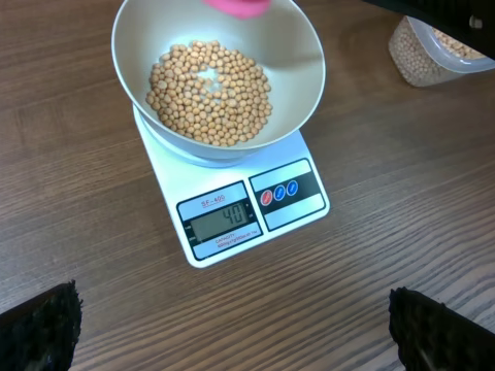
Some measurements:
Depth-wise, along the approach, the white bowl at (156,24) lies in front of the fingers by 24.7 cm.
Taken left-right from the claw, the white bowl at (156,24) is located 7.5 cm left.
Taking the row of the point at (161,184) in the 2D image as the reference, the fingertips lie below it.
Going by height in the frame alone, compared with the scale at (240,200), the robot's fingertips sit lower.
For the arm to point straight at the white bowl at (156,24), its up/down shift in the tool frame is 7.1 cm up.
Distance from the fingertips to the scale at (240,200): 22.1 cm.
